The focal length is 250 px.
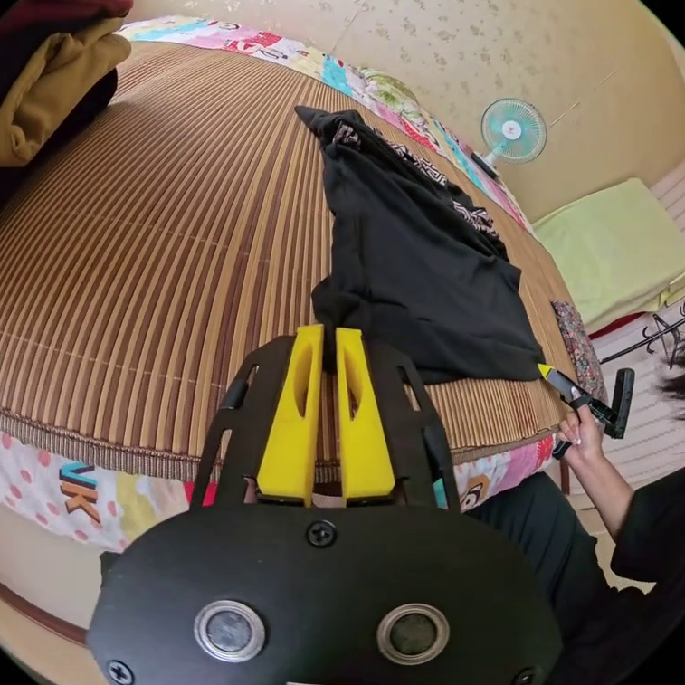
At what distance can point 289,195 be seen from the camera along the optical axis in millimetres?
242

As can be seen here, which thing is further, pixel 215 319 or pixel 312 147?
pixel 312 147

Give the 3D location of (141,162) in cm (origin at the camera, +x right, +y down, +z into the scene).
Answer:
(-20.1, -18.0, 16.7)

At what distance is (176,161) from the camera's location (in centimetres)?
18.9

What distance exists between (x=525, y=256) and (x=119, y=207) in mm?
1097

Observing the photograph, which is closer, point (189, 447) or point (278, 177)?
point (189, 447)

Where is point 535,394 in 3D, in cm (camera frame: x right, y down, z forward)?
(34.8, 9.7, 38.1)

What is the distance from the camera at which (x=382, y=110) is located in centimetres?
71.6

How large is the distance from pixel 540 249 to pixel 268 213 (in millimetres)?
1420

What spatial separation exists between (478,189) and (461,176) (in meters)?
0.132

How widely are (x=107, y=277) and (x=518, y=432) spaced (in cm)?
49.2

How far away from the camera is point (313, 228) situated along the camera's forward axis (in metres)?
0.236

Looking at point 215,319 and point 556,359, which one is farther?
point 556,359

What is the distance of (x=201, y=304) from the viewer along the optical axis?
157 mm

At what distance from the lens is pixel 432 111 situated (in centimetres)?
116.0

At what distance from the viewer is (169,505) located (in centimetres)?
11.2

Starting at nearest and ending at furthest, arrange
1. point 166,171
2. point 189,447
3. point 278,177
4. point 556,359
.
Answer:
point 189,447
point 166,171
point 278,177
point 556,359

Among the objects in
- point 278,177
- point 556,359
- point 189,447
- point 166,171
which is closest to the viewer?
point 189,447

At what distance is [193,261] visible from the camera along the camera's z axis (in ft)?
0.538

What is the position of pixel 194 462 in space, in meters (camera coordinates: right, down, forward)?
(-0.084, 0.070, 0.122)

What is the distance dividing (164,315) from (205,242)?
71 mm

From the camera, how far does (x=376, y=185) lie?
30.9 centimetres

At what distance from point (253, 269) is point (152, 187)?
0.133m
